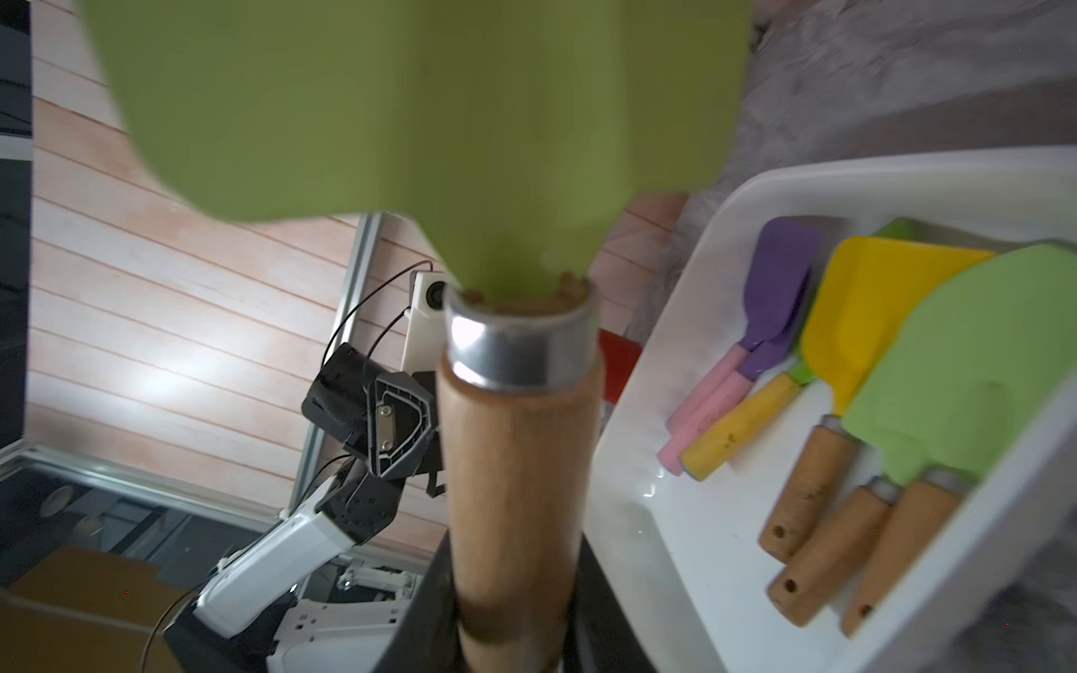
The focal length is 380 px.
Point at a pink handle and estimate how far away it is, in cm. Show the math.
Position in the image: (735, 356)
Opposite edges: (667, 429), (743, 347)
Apparent size = √((743 − 667)² + (429 − 347)²) = 112 px
Actual size ≈ 9.5 cm
Distance from the camera = focal length × actual size / apparent size = 380 × 9.5 / 112 = 32.2 cm
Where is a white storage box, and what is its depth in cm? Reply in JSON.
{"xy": [671, 529], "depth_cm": 35.5}
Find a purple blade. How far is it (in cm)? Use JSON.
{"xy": [787, 246], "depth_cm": 28.4}
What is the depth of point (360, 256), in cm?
59.2
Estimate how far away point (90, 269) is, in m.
0.608
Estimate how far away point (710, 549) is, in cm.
30.6
